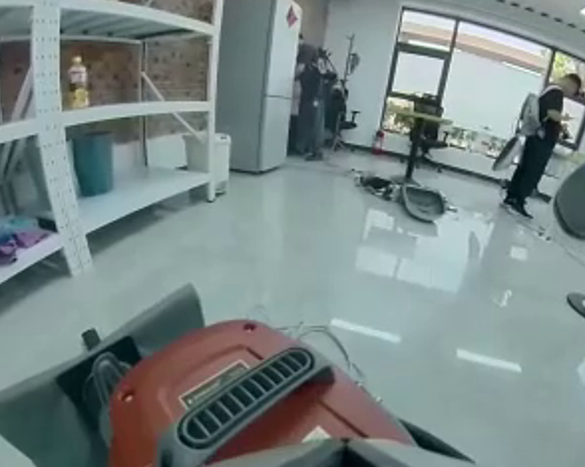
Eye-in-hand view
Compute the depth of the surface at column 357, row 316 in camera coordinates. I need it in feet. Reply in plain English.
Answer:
3 ft, roughly.
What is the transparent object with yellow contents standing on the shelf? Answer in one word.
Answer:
Bottle
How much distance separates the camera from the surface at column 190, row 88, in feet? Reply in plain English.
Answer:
The depth is 7 ft.
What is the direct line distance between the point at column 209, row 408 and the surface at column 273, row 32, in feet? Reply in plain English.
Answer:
That's roughly 8 ft.
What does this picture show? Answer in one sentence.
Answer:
A room with a shiny pale floor, white metal shelves on the left, people standing near the back and right, and a red and dark grey machine in the foreground.
